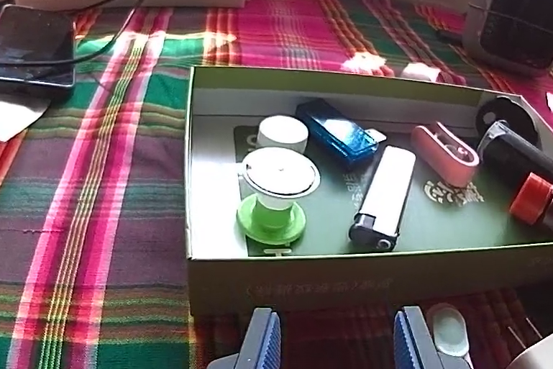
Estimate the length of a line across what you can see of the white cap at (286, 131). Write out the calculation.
True size ≈ 2.7 cm
Opposite edges: (259, 128), (308, 134)
Size in pixels = sqrt((308 - 259)^2 + (134 - 128)^2) = 49 px
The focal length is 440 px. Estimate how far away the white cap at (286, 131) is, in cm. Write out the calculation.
Depth = focal length * true size / size in pixels = 440 * 2.7 / 49 = 24.2 cm
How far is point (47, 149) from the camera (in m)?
0.218
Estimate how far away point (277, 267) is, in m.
0.155
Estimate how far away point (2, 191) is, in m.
0.189
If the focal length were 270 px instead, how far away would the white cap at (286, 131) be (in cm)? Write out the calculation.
Depth = focal length * true size / size in pixels = 270 * 2.7 / 49 = 14.9 cm
